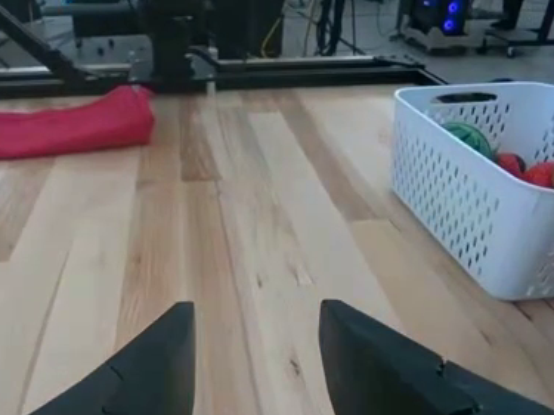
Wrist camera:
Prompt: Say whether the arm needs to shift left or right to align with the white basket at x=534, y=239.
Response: right

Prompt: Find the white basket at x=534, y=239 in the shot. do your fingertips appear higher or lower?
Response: lower

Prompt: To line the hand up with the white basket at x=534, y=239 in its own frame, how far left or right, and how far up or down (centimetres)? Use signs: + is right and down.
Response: (18.0, 4.6)

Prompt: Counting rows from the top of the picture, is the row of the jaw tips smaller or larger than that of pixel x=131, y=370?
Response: smaller

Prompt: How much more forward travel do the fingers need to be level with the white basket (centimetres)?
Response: 17.0

